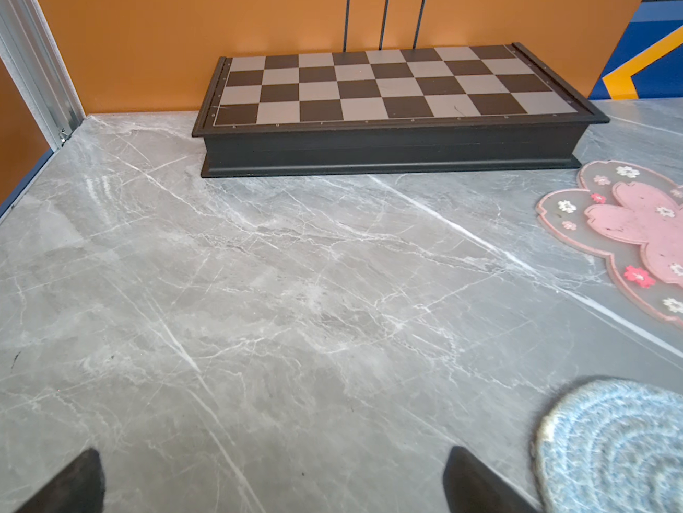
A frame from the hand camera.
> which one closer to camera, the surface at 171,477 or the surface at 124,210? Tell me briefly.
Should be the surface at 171,477.
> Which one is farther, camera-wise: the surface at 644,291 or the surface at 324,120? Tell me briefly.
Probably the surface at 324,120.
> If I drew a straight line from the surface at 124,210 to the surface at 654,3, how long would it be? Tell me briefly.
0.524 m or so.
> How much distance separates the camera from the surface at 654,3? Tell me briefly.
Maybe 0.408 m.
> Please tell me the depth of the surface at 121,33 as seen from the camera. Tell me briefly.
Estimated at 0.349 m.
